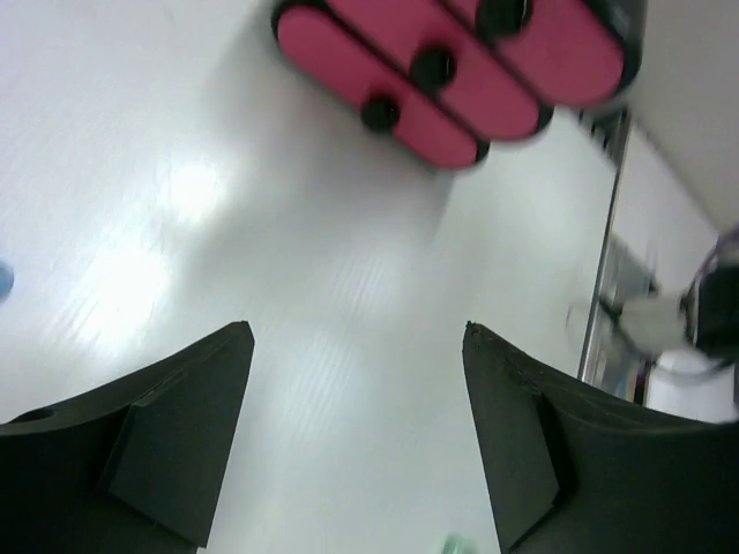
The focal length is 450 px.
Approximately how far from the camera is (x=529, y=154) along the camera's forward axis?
491 mm

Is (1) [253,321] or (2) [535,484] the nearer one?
(2) [535,484]

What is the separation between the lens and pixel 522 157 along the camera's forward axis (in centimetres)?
48.3

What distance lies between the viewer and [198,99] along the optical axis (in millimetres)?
294

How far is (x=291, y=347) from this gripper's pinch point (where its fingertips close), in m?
0.163

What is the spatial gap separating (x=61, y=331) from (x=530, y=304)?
385mm

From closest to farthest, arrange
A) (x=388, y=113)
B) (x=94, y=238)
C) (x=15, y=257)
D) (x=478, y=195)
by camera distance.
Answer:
(x=15, y=257) → (x=94, y=238) → (x=388, y=113) → (x=478, y=195)

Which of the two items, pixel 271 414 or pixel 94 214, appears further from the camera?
pixel 271 414

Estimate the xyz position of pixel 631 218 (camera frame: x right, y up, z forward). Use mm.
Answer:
(336, 77, 587)

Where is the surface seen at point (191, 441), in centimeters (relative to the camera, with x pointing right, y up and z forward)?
(-4.2, -3.8, 10.3)

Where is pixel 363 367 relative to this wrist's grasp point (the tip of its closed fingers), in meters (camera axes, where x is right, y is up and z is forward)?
(-0.001, -0.047, 0.182)

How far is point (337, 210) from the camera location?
0.341m

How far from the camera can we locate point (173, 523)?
94mm

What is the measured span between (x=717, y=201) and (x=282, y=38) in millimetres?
720

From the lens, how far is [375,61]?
30.8cm

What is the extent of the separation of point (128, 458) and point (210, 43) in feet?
1.001

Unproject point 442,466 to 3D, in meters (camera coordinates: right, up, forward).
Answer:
(0.054, -0.149, 0.356)

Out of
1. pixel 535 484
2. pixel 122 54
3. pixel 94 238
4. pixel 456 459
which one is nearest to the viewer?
pixel 535 484

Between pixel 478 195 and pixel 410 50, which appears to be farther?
pixel 478 195

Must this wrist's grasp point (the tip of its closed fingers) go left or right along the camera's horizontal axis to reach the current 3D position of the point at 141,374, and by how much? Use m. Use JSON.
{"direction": "left", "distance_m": 0.044}

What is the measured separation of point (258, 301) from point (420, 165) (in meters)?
0.192

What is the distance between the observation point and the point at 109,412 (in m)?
0.076

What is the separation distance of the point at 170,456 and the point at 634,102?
2.356ft

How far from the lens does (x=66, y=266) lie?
23.9 cm

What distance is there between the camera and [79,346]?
9.31 inches

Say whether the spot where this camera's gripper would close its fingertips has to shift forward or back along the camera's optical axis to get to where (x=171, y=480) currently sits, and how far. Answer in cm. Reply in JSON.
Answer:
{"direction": "back", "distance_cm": 5.6}

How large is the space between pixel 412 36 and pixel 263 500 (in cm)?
30.2
